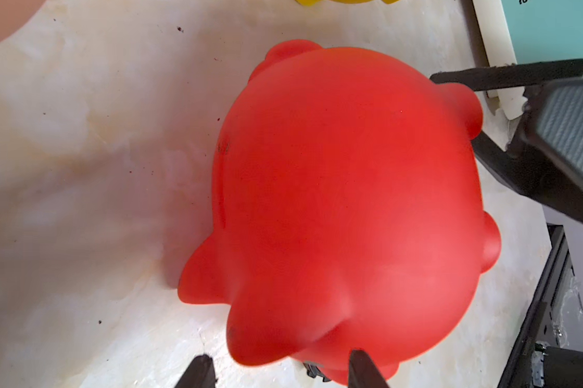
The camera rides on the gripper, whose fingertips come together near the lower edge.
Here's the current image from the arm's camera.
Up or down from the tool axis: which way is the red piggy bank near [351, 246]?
up

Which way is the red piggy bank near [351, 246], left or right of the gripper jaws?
right

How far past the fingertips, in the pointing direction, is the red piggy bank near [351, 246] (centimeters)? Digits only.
1.6

